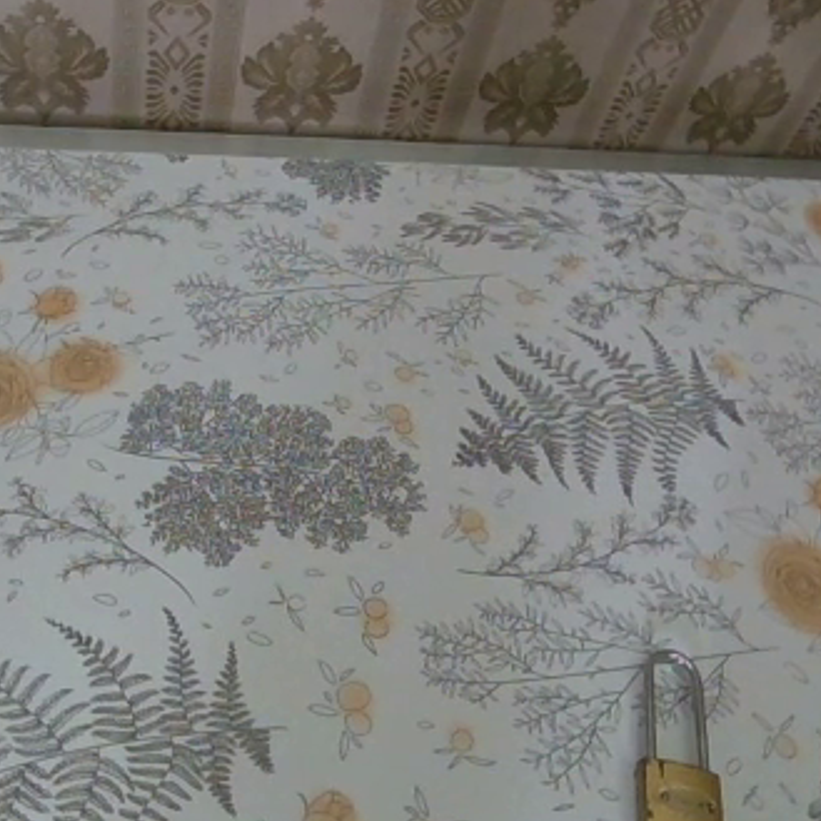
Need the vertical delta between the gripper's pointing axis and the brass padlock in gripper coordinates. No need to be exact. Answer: down: 0.22 m
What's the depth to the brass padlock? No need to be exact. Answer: approximately 0.35 m
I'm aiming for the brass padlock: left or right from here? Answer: right
